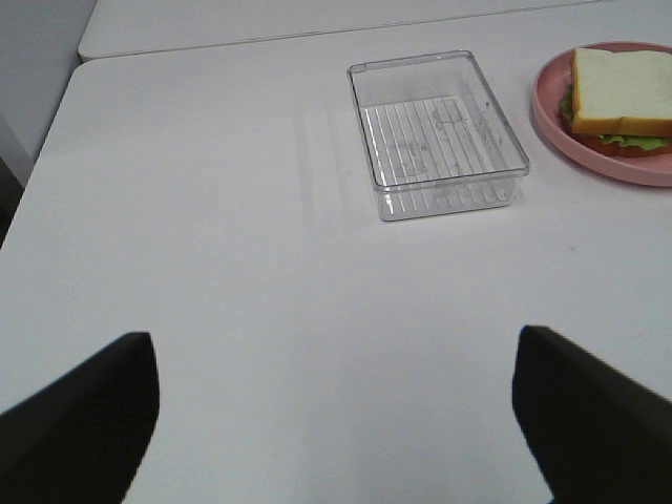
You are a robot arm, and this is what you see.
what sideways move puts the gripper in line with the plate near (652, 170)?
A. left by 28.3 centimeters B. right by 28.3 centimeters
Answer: B.
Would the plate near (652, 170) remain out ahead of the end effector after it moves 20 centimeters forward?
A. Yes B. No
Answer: A.
